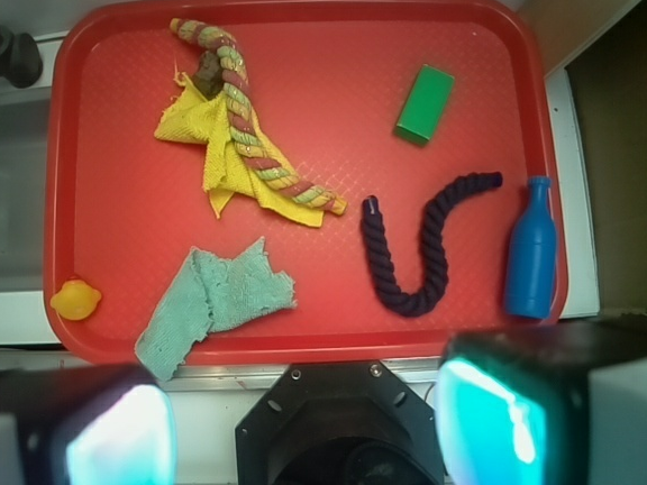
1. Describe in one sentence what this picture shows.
A red tray seen from above holds two twisted ropes, two pieces of cloth, a green block, a blue bottle and a small yellow object, with parts of a gripper at the bottom edge.
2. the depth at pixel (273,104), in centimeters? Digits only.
32
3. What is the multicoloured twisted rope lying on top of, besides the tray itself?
The multicoloured rope is lying on a yellow cloth.
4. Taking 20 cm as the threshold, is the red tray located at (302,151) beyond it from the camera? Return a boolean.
True
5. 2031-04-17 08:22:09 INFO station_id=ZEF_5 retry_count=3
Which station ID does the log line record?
The log line records the station ID ZEF_5.
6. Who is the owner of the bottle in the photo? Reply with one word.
Unknown
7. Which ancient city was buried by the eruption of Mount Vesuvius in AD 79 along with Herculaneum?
Pompeii was buried by that eruption along with Herculaneum.
